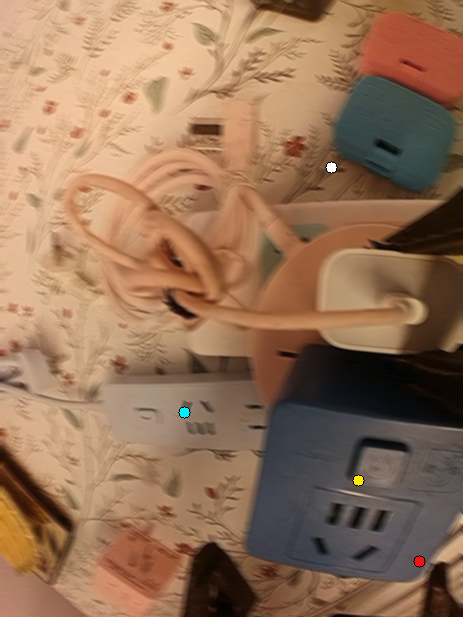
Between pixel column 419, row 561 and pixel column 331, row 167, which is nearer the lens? Pixel column 419, row 561.
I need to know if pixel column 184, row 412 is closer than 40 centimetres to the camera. Yes.
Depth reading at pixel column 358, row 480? About 6.8 centimetres.
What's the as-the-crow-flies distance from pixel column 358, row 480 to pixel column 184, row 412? About 13.5 centimetres.
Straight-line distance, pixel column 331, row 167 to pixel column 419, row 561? About 19.0 centimetres.
